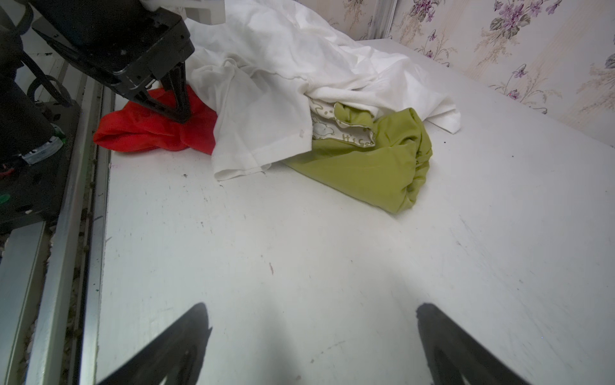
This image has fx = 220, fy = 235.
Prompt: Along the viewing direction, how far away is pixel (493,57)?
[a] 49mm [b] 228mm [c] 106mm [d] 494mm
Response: [d] 494mm

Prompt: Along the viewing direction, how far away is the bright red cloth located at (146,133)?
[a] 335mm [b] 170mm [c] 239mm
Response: [c] 239mm

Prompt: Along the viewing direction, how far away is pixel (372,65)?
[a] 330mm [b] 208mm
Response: [a] 330mm

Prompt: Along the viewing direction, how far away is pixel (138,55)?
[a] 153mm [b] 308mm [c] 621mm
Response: [a] 153mm

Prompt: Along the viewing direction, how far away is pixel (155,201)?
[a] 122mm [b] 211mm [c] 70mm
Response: [b] 211mm

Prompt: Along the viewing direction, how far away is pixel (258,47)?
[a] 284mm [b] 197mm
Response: [a] 284mm

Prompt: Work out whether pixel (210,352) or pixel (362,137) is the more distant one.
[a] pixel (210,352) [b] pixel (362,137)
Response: [b] pixel (362,137)

